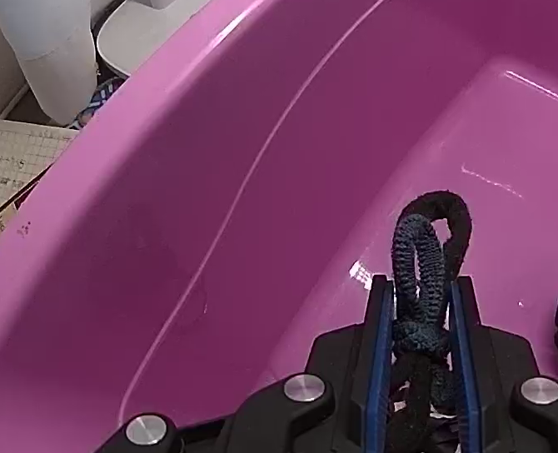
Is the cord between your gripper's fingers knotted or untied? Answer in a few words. It is knotted.
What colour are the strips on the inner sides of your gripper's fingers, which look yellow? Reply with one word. Blue
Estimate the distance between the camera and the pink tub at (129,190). 11.0 centimeters
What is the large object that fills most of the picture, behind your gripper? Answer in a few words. A pink plastic tub.
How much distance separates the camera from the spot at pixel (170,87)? 10.7 centimeters
